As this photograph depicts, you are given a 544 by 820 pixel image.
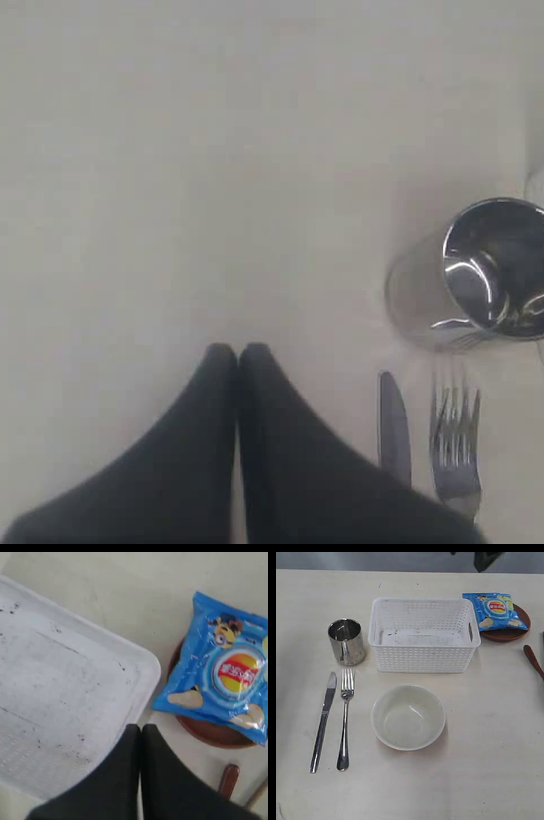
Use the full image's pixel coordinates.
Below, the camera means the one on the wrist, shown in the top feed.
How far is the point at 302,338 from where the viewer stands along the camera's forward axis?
0.324m

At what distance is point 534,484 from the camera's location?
1.060ft

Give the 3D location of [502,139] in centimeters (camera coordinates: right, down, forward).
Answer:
(15.2, -8.7, 37.6)

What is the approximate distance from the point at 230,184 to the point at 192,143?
3.6cm

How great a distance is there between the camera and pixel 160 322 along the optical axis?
315 mm

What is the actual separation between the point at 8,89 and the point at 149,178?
0.346 feet

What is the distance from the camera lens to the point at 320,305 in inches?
13.02

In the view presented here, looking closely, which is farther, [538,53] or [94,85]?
[538,53]

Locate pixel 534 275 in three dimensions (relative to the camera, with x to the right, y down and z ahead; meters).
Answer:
(0.133, 0.002, 0.294)

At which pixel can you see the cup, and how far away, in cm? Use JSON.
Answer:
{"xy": [498, 272], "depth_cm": 31.9}

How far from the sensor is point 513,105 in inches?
15.12

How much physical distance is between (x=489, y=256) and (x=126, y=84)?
0.243 m

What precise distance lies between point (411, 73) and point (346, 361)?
7.89 inches

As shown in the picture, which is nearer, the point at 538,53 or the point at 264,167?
the point at 264,167

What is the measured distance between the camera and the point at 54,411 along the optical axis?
0.973 ft

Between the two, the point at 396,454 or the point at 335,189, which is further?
the point at 335,189

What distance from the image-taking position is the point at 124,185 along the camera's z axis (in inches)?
13.12

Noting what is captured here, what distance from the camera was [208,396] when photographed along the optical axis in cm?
9.0
